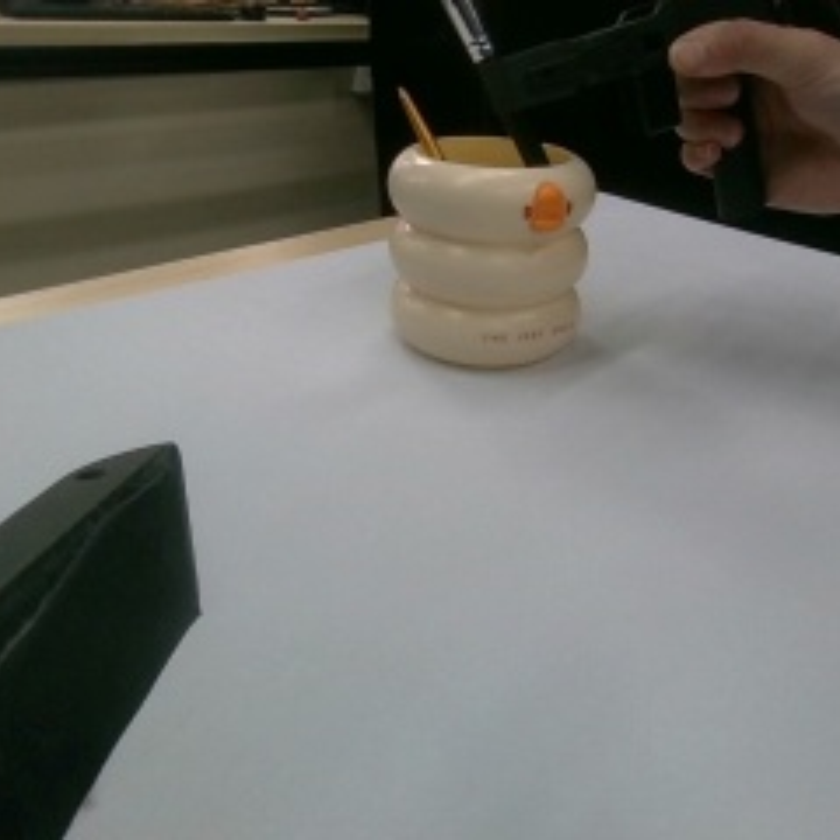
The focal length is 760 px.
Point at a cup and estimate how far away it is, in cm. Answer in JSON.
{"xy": [488, 246], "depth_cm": 35.2}
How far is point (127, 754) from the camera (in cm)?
18.7
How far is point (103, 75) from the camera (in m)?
1.037
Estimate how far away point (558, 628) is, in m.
0.232
